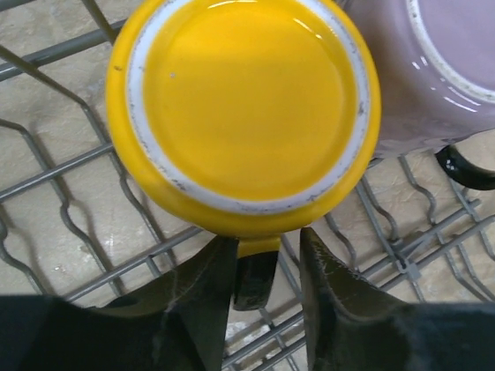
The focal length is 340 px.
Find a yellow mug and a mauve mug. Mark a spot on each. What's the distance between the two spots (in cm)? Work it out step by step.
Yellow mug: at (247, 86), depth ≈ 9.7 cm
Mauve mug: at (476, 33), depth ≈ 11.5 cm
Difference in the image plane ≈ 7.9 cm
Depth difference = 11.5 − 9.7 = 1.8 cm
Total distance = √(difference in the image plane² + depth difference²) = √(7.9² + 1.8²) = 8.1 cm
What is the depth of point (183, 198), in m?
0.092
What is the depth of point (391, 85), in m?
0.119
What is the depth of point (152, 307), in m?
0.067
